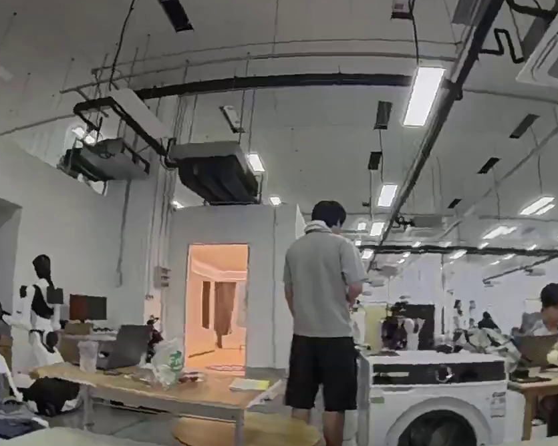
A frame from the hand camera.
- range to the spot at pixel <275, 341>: 6.15 m
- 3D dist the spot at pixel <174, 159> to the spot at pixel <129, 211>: 1.43 m
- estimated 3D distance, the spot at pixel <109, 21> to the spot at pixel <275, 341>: 5.84 m
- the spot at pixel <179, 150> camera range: 5.59 m
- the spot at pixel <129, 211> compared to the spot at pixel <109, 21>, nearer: the spot at pixel <109, 21>
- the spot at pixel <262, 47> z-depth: 5.74 m
